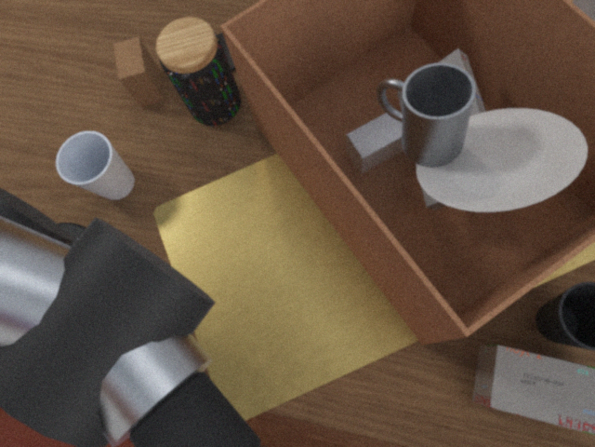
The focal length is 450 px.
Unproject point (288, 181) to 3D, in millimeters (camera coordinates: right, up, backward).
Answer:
(-13, 63, -665)

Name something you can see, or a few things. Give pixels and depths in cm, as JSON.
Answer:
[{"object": "jar", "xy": [199, 70], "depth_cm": 57.8}, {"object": "cup", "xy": [573, 317], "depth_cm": 57.0}, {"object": "box", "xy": [375, 142], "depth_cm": 60.8}, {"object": "plate", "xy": [509, 161], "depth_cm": 47.1}]

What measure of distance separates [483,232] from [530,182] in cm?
18.1

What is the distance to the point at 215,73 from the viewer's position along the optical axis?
1.951 ft

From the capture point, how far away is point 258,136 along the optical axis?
2.274ft

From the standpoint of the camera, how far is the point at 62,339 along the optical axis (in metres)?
0.273

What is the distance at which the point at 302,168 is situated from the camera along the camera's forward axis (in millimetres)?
568

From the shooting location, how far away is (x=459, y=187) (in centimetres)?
47.2

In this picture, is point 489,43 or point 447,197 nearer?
point 447,197

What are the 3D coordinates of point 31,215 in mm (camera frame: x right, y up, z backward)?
(-302, 9, -506)

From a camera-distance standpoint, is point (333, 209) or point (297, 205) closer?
point (333, 209)

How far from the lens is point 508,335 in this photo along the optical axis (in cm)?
57.5

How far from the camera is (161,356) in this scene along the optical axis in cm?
29.0

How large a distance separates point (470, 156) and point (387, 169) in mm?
166

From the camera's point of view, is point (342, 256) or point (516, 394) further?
point (342, 256)

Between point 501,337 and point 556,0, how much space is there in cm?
39.3

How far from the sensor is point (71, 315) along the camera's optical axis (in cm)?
27.7

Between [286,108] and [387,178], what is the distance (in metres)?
0.248
